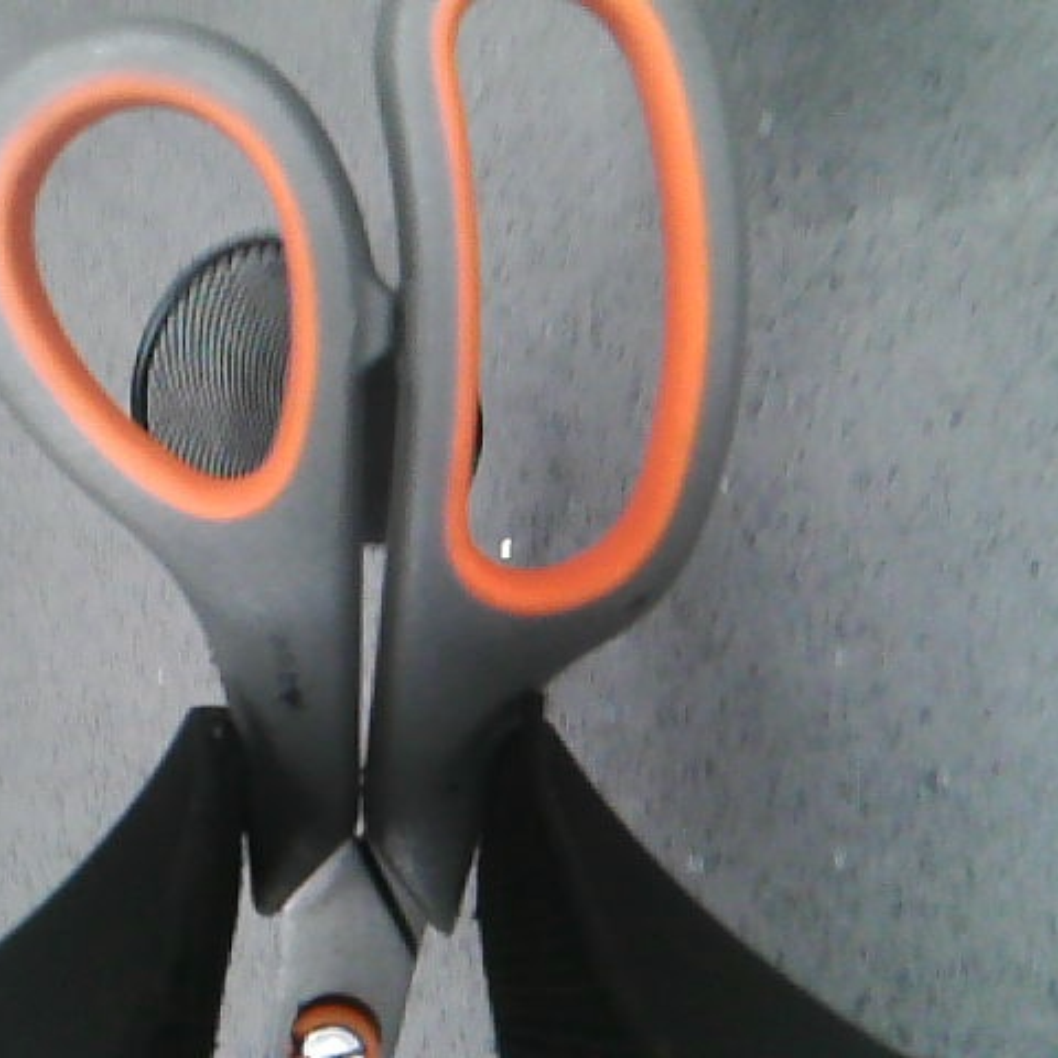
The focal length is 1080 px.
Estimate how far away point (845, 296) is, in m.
0.345
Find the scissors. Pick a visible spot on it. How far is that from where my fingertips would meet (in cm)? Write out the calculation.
Where the fingertips would meet: at (368, 794), depth ≈ 11.6 cm
Scissors: at (358, 849), depth ≈ 11.8 cm
Ahead = object depth - fingertip depth = 11.8 - 11.6 = 0.2 cm
Right of the fingertips ≈ -0.1 cm
Down from the fingertips ≈ 0.6 cm
Total distance = √(ahead² + right² + down²) = √(0.2² + (-0.1)² + 0.6²) = 0.6 cm
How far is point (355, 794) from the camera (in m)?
0.116
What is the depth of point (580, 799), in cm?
9.4
